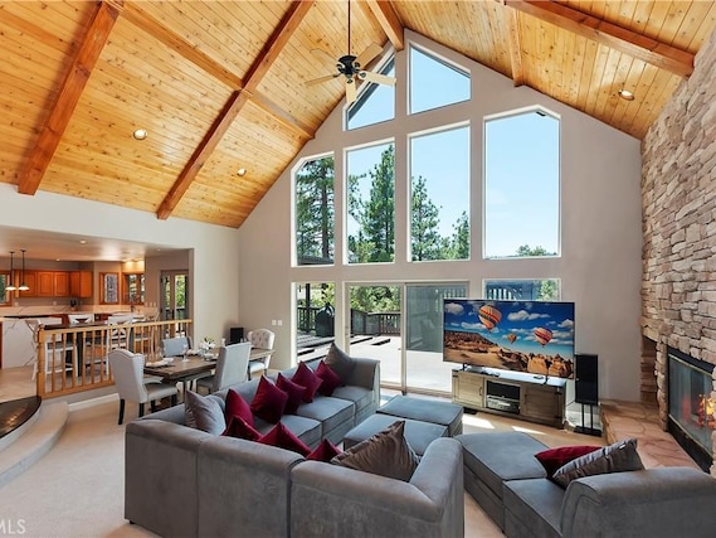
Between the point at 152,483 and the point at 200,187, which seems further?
the point at 200,187

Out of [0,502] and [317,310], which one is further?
[317,310]

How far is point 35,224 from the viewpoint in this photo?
5.02m

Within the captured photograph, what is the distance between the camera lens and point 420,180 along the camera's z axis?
6483 millimetres

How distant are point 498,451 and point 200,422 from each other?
2.30m

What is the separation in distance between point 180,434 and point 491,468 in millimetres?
2227

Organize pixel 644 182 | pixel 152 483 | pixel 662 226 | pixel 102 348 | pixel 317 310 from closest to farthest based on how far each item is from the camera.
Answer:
pixel 152 483, pixel 662 226, pixel 644 182, pixel 102 348, pixel 317 310

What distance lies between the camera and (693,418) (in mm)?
3383

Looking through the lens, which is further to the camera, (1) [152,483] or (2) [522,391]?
(2) [522,391]

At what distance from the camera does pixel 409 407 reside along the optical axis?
13.2 ft

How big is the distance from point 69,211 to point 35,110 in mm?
1600

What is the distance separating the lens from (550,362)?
4739 millimetres

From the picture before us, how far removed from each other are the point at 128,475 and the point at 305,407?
178cm

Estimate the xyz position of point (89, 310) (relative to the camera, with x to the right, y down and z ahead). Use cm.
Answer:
(-784, 121, 1085)

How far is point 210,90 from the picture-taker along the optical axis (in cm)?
530

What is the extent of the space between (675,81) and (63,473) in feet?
22.0

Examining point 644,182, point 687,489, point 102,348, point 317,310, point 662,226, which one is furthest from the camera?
point 317,310

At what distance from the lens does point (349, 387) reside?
4.91m

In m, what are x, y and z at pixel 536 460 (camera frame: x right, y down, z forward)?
(1.32, 1.42, 2.82)

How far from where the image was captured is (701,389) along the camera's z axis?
10.7ft

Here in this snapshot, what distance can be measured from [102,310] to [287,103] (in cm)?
870

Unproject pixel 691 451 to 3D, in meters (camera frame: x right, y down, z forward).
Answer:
(2.91, 1.59, 3.35)

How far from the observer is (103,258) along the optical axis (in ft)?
32.1
